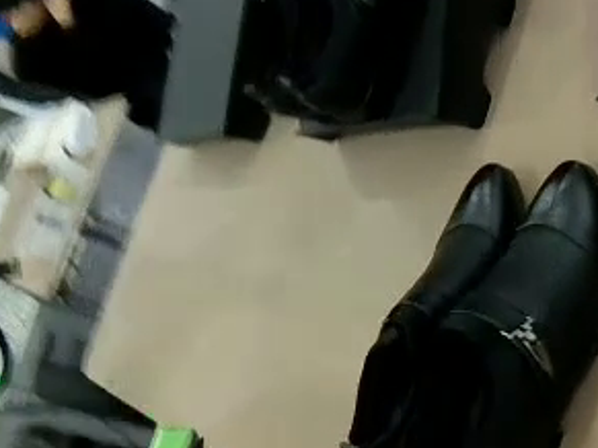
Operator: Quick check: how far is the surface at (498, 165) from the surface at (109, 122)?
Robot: 180.2 centimetres
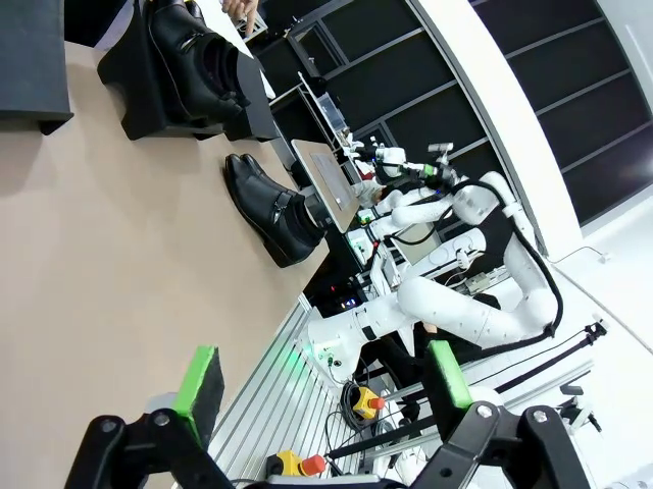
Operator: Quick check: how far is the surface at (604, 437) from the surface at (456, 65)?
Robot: 402.8 centimetres
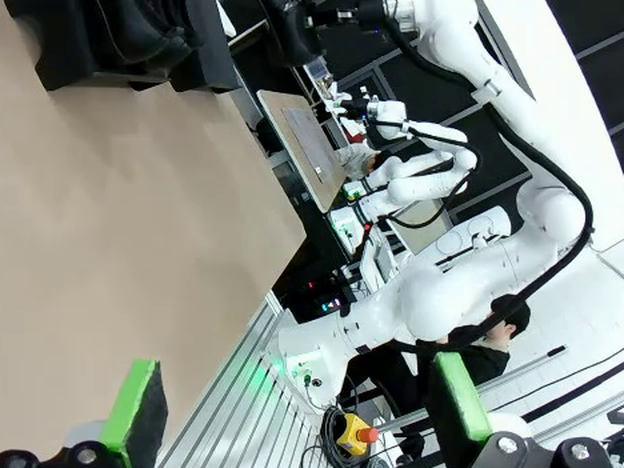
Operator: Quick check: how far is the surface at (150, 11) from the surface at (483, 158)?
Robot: 427.9 centimetres
